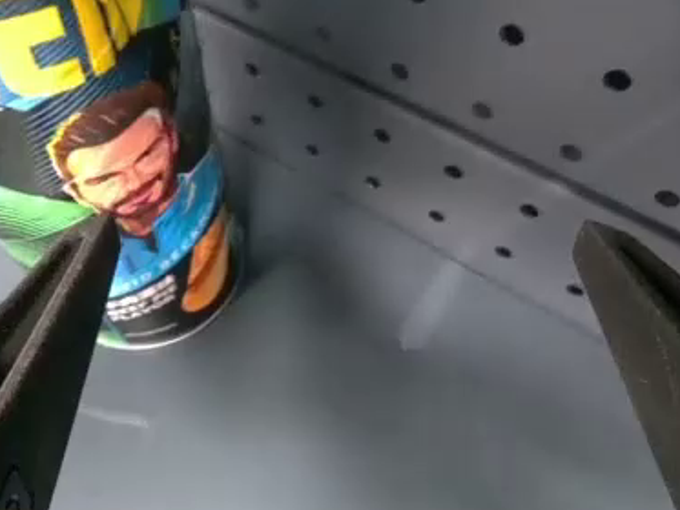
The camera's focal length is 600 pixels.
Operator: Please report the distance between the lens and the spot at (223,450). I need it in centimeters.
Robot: 18.2
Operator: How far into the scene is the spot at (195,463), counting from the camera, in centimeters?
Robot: 18.0
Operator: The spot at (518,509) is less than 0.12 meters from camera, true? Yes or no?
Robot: No.
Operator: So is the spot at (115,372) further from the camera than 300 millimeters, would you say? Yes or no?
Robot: No.
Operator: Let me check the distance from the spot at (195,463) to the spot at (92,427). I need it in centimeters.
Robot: 3.5
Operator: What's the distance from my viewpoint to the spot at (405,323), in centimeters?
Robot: 20.5
